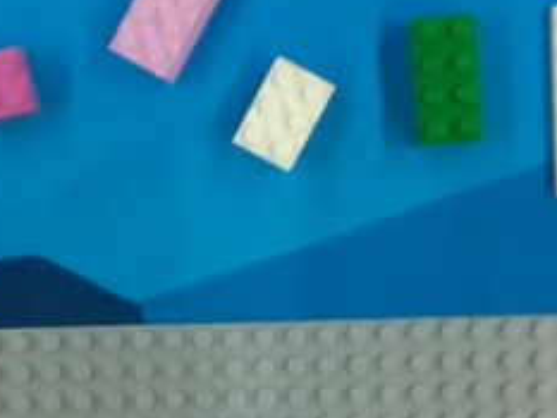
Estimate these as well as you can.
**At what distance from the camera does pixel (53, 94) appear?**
27.8 centimeters

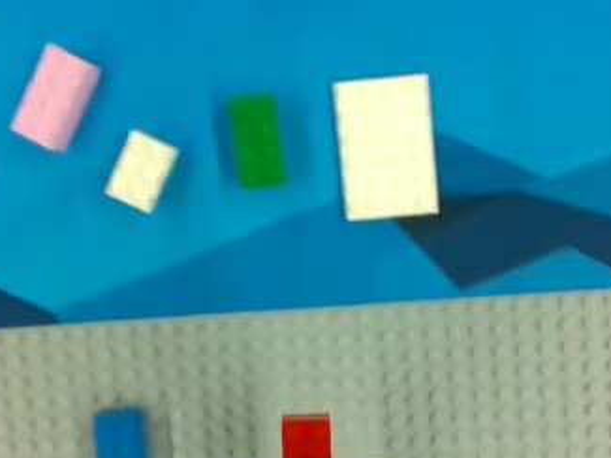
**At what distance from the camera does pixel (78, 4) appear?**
30.5 centimeters

